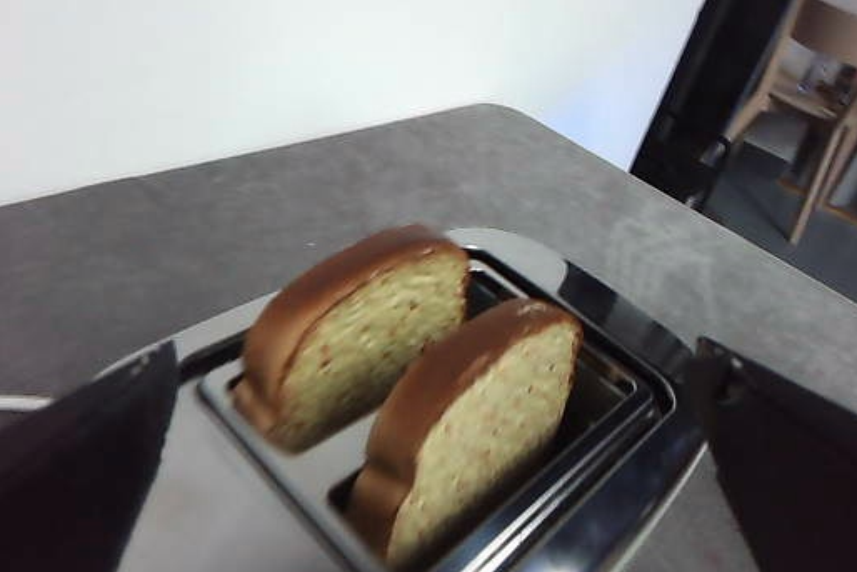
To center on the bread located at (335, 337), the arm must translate left.
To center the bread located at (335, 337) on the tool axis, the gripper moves 1.3in left and 2.2in down.
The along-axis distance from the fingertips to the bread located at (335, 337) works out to 4.3in.
